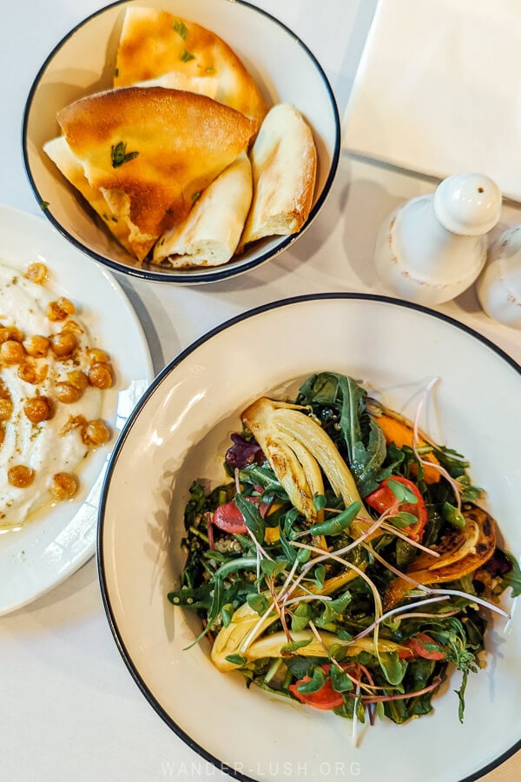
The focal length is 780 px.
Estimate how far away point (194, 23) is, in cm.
38.8
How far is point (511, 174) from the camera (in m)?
0.406
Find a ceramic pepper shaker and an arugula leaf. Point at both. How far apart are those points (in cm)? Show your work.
Ceramic pepper shaker: at (438, 239), depth ≈ 36.6 cm
Arugula leaf: at (349, 424), depth ≈ 39.5 cm
Offset in the image plane ≈ 9.6 cm
Depth offset = 39.5 − 36.6 = 2.9 cm
Total distance = √(offset in the image plane² + depth offset²) = √(9.6² + 2.9²) = 10.0 cm
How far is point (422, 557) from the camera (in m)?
0.403
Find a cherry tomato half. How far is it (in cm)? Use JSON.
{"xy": [390, 500], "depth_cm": 38.9}
